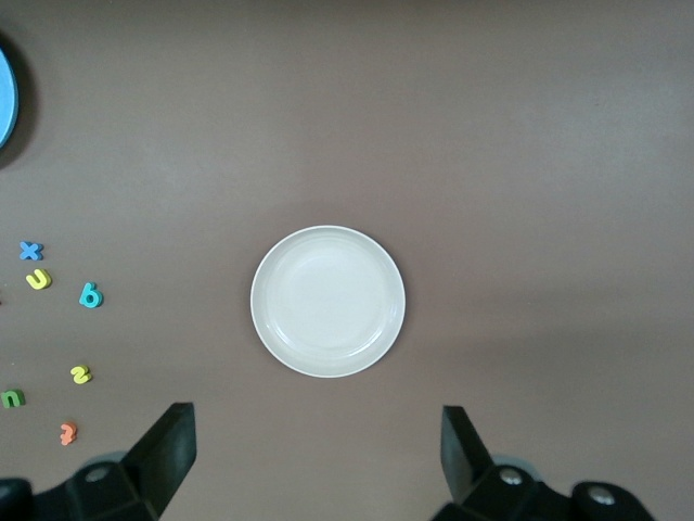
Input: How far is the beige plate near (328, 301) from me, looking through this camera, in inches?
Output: 22
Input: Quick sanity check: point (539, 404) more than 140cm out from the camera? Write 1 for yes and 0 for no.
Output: 0
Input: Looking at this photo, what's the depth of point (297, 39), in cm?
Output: 52
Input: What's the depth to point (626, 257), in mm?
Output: 544
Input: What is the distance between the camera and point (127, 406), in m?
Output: 0.59
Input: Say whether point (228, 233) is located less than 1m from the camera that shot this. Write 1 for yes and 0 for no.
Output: 1
